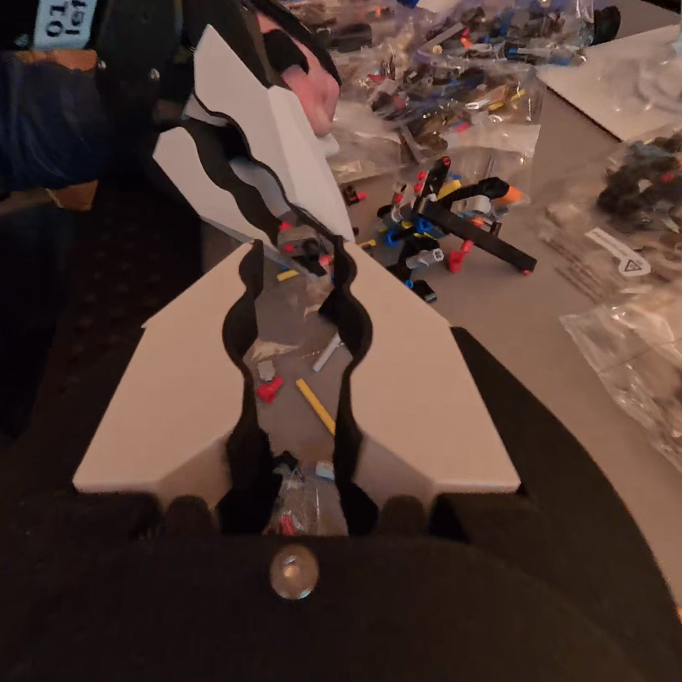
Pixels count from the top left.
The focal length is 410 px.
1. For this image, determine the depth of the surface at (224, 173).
About 0.173 m
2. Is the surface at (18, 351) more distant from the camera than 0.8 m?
No
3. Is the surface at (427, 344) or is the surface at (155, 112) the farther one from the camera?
The surface at (155, 112)
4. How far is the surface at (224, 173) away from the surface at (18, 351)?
About 0.344 m
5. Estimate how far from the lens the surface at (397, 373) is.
About 0.085 m
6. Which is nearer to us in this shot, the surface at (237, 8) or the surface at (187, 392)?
The surface at (187, 392)
